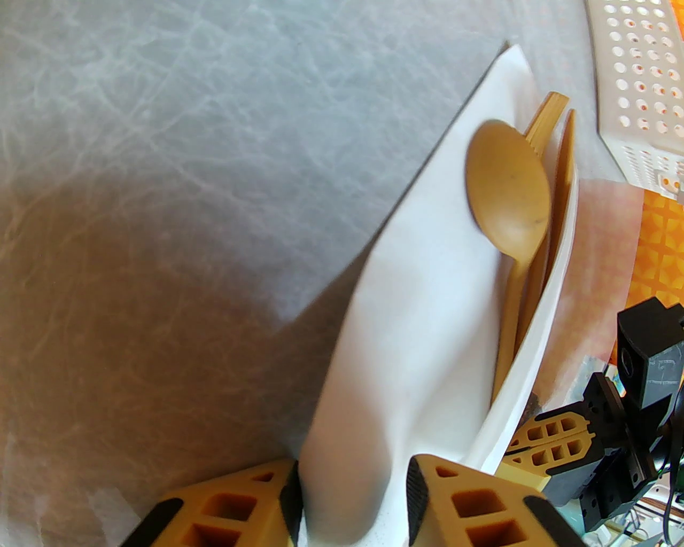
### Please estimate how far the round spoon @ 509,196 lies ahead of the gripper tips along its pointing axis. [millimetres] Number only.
34

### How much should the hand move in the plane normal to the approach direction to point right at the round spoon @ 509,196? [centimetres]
5.6 to the right, 6.2 up

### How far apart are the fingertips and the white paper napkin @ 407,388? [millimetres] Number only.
30

